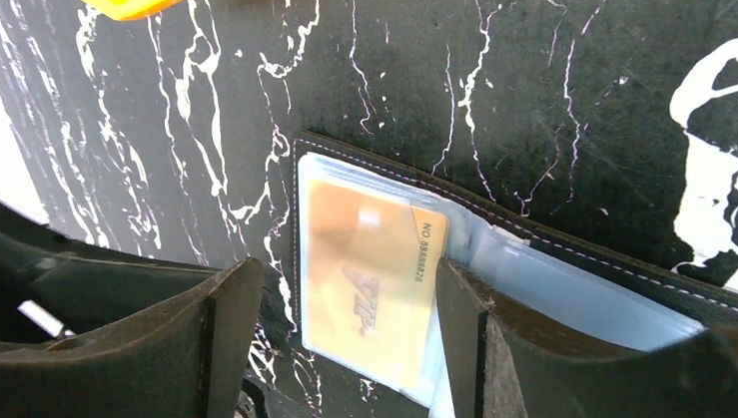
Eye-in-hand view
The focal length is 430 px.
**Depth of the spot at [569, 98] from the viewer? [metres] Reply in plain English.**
The camera sees the spot at [569, 98] at a depth of 0.110 metres.

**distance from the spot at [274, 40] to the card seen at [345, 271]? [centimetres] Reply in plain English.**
The spot at [274, 40] and the card seen at [345, 271] sit about 9.4 centimetres from each other.

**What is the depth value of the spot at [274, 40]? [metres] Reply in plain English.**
From the lens, the spot at [274, 40] is about 0.166 metres away.

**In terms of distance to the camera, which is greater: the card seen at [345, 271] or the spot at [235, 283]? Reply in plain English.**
Out of the card seen at [345, 271] and the spot at [235, 283], the one further from the camera is the card seen at [345, 271].

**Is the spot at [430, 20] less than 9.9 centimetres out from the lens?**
no

